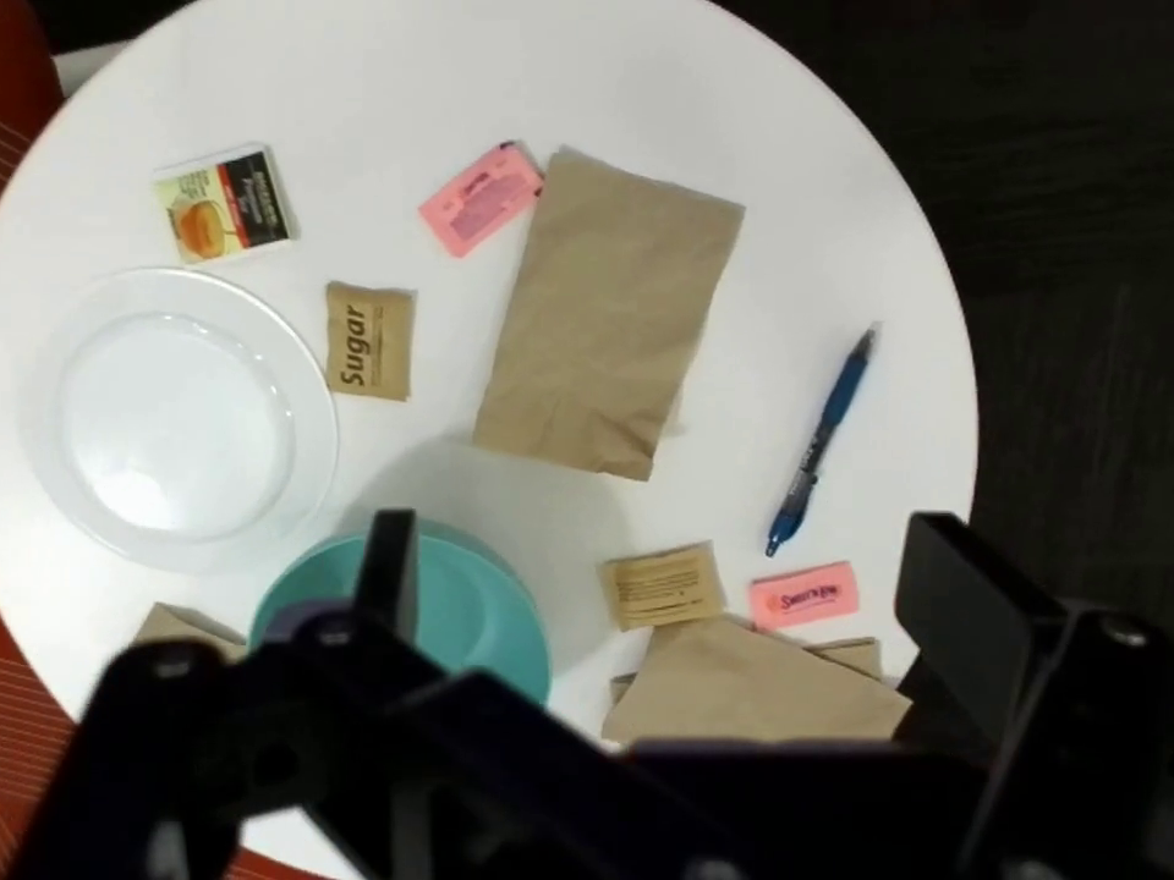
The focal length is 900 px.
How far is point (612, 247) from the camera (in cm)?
47.6
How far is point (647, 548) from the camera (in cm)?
53.7
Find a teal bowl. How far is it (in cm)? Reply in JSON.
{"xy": [477, 621], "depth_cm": 54.3}
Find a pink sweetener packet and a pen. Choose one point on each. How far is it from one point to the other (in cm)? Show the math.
Pink sweetener packet: at (494, 191), depth ≈ 47.0 cm
Pen: at (793, 511), depth ≈ 51.6 cm
Difference in the image plane ≈ 24.3 cm
Depth difference = 51.6 − 47.0 = 4.6 cm
Straight-line distance = √(difference in the image plane² + depth difference²) = √(24.3² + 4.6²) = 24.7 cm
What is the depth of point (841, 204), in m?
0.465
